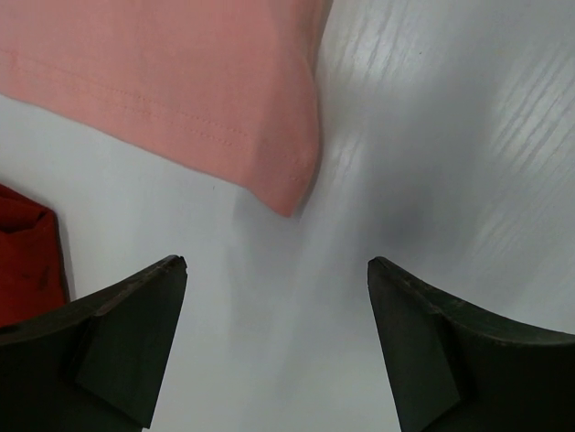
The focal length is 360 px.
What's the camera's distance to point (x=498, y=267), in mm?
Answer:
The depth is 145 mm.
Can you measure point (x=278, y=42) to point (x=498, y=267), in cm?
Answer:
Just about 12.5 cm.
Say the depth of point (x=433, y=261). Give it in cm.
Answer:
15.4 cm.
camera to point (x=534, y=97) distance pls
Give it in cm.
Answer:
Around 11.6 cm.
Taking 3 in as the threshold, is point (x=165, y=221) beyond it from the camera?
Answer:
Yes.
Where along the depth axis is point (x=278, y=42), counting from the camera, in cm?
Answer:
Its depth is about 13.6 cm.
